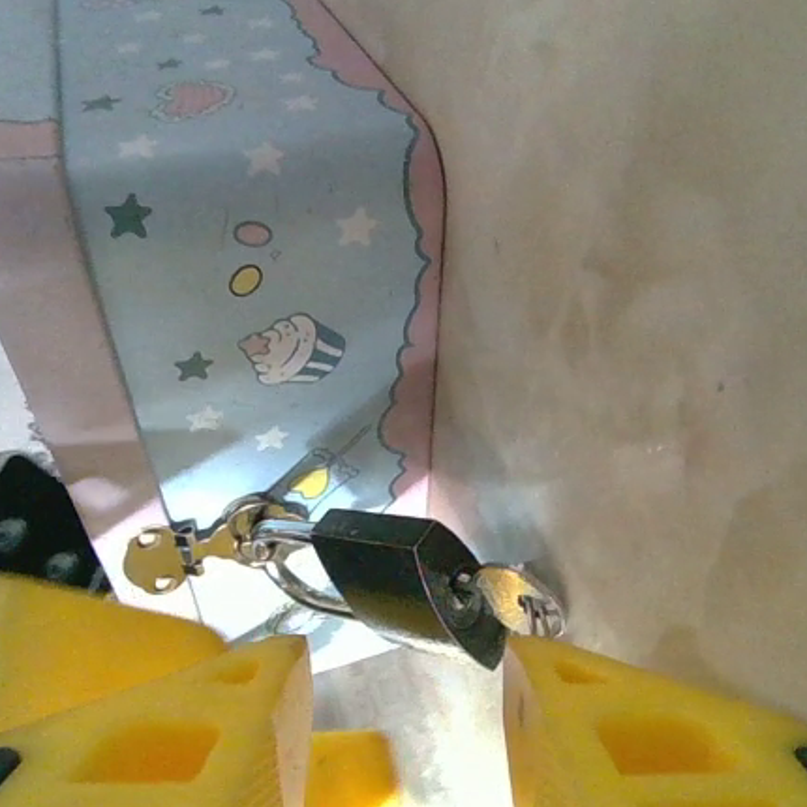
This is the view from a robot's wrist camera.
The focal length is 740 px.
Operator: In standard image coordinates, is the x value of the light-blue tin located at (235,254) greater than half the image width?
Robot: no
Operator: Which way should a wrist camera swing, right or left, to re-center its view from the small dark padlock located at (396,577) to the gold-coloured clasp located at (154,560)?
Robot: left
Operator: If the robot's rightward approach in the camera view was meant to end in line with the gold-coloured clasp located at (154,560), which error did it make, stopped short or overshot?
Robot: overshot
